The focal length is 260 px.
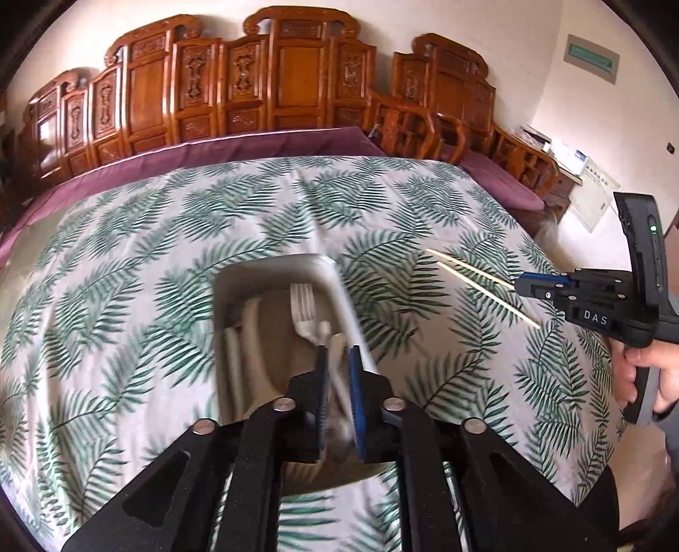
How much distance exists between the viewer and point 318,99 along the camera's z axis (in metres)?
0.937

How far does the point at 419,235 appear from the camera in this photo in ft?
1.316

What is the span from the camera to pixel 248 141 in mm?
856

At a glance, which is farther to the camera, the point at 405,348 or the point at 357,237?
the point at 357,237

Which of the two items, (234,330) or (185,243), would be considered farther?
(185,243)

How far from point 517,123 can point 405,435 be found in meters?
2.095

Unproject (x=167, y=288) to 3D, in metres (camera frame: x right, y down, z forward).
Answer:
(-0.211, -0.001, 0.271)

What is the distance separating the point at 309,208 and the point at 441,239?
0.221m

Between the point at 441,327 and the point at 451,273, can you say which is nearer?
the point at 441,327

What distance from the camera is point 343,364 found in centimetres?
24.3

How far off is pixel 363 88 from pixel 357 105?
95 mm

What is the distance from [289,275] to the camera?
0.271 metres

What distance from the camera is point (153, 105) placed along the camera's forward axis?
708 mm

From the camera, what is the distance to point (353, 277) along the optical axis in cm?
32.2

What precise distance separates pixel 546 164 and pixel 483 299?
3.957ft

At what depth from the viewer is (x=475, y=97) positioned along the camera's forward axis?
104.2 cm

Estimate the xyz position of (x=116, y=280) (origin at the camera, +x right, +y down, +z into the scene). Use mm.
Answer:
(-310, -12, 265)

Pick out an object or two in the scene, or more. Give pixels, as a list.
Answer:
- white panel [594, 191]
